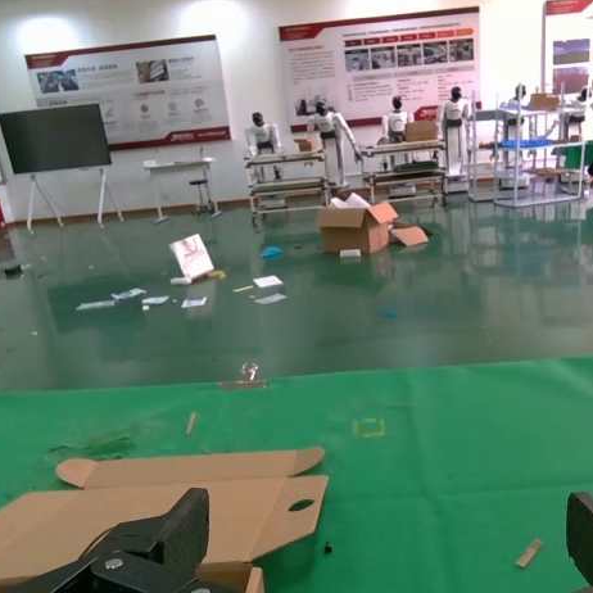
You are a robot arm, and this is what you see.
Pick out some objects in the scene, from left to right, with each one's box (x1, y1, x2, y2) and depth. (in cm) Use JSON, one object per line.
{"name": "white desk", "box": [144, 157, 221, 223], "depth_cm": 716.7}
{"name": "small cardboard scrap", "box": [169, 234, 214, 280], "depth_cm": 409.1}
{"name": "white humanoid robot", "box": [245, 112, 284, 182], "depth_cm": 708.2}
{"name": "white humanoid robot", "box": [307, 100, 361, 187], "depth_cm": 703.2}
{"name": "open brown cardboard box", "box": [317, 203, 398, 253], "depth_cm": 433.1}
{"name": "white humanoid robot", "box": [380, 96, 413, 169], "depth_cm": 700.9}
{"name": "white humanoid robot", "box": [436, 86, 470, 191], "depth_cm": 703.3}
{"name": "small cardboard scrap", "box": [516, 538, 543, 569], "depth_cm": 42.8}

